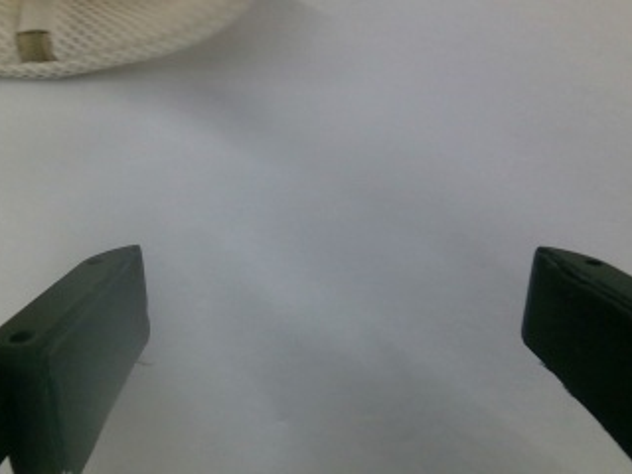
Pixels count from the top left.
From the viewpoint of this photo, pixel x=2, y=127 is 17.0cm away.
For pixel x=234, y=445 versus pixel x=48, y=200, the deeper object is pixel x=48, y=200.
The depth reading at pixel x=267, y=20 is 22.1cm.
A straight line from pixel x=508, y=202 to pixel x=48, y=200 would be 17.7cm long.
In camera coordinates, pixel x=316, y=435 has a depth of 12.5cm.
